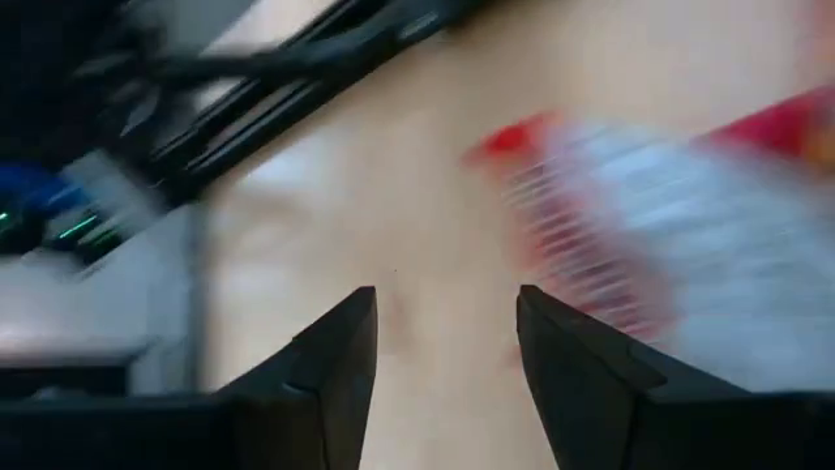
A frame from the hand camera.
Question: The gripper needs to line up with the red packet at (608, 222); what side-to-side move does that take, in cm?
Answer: right: 9.0 cm

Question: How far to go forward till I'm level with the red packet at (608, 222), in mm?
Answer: 116 mm

